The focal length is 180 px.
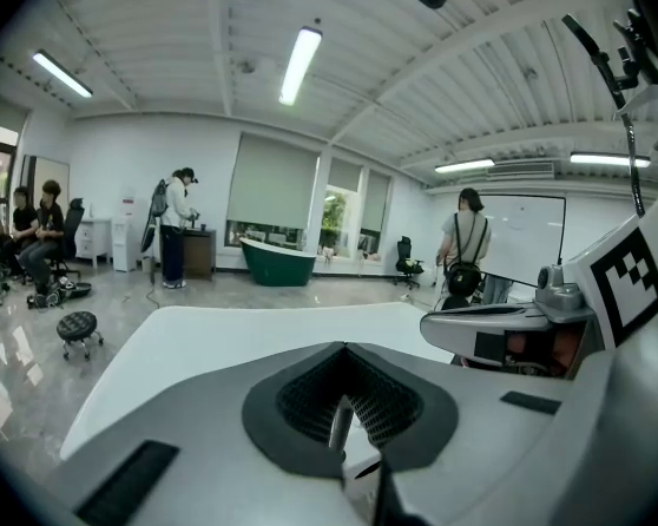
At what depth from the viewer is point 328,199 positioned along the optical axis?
358.6 cm

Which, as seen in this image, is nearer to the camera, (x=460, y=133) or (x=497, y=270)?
(x=497, y=270)

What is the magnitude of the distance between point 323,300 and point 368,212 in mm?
2450

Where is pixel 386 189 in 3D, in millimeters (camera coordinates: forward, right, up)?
(4038, 1396, 1820)

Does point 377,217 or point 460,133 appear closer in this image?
point 460,133

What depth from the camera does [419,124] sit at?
2.15m

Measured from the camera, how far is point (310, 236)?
3574 millimetres

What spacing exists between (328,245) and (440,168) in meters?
2.82

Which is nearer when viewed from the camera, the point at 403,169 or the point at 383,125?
the point at 383,125

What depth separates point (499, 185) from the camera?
252.6 centimetres

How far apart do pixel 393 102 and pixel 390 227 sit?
285.1 centimetres

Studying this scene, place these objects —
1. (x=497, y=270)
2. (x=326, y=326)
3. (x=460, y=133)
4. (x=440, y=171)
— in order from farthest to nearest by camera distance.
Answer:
(x=440, y=171) → (x=460, y=133) → (x=497, y=270) → (x=326, y=326)

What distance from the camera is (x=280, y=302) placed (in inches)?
90.21

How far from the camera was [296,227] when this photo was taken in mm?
3528

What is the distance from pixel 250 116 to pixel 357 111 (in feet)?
5.84

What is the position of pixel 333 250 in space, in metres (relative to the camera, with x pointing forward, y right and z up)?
(3.768, 0.087, 0.264)

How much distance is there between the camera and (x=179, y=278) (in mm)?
2052

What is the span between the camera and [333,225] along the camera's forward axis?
12.429 ft

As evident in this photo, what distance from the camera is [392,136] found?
270.8 centimetres

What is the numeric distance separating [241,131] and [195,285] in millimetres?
2693

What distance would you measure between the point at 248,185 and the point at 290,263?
5.480 ft

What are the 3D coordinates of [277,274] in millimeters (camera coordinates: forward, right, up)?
(2732, -798, -176)

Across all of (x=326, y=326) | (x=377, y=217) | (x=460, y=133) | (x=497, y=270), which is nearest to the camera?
(x=326, y=326)
